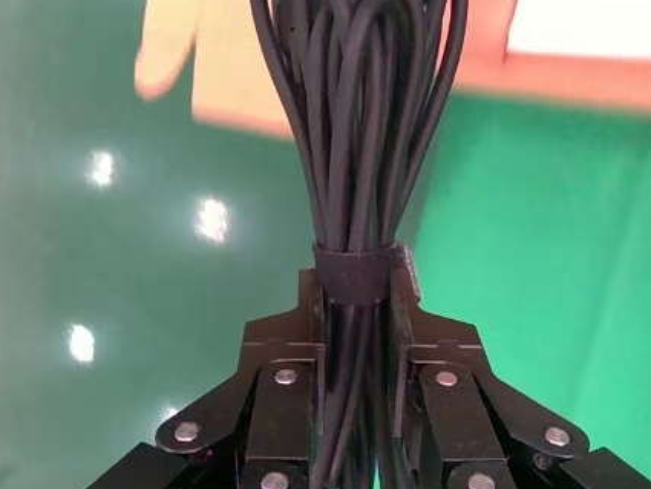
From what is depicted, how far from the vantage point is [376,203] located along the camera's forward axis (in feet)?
0.49

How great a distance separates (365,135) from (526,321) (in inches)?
8.03

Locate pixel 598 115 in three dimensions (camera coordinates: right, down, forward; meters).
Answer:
(0.118, -0.056, 0.293)

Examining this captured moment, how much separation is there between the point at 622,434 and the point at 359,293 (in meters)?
0.20

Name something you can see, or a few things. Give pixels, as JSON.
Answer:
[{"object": "bundled black data cable", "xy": [360, 106]}]

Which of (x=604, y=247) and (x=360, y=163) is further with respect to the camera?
(x=604, y=247)

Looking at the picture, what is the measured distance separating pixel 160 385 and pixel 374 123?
0.48 m

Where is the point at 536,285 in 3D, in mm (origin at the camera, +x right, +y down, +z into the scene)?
(99, 20, 314)

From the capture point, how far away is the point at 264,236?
0.46 metres

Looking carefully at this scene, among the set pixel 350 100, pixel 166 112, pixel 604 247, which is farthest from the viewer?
pixel 166 112

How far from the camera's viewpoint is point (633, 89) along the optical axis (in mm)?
281

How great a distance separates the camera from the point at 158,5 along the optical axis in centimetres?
44.1

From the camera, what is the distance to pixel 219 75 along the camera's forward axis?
39.9cm

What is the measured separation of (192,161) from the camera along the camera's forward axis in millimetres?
520

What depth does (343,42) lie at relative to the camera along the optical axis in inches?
5.40

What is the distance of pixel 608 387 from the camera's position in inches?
11.47

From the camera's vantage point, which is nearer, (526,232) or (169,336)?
(526,232)

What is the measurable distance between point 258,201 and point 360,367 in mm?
316
